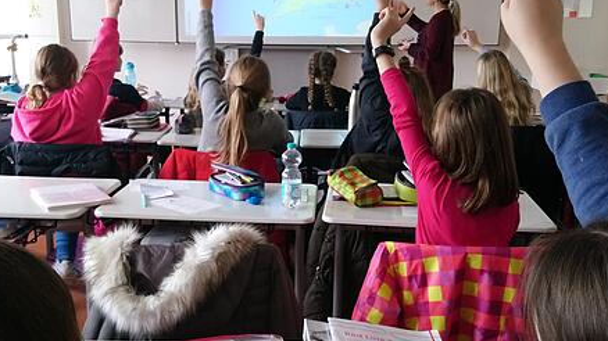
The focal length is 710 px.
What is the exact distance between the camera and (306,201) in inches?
115

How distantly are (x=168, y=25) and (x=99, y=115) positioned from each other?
12.6ft

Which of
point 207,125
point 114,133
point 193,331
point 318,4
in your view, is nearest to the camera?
point 193,331

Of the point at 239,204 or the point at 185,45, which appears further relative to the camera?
the point at 185,45

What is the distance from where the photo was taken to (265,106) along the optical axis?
4152 millimetres

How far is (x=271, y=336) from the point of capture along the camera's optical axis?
5.17 ft

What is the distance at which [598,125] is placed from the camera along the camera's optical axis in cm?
104

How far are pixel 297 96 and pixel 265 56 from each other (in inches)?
98.9

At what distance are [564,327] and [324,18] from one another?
267 inches

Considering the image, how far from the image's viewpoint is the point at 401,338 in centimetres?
159

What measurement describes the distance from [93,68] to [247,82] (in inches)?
34.3

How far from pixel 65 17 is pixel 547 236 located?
7201mm

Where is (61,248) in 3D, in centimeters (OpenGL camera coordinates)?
(-119, -39, -345)

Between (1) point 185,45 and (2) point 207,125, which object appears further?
(1) point 185,45

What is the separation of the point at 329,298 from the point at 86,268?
1.27m

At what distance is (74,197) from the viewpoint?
2.85m

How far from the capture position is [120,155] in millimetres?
4623

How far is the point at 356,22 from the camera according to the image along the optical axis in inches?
290

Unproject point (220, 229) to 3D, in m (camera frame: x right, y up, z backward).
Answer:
(-0.21, -0.15, -1.77)

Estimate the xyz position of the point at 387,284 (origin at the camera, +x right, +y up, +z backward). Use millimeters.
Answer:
(216, -296, -1843)

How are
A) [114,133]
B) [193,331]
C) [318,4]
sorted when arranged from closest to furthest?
[193,331] < [114,133] < [318,4]

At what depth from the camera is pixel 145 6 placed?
721 cm

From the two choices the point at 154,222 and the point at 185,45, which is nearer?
the point at 154,222
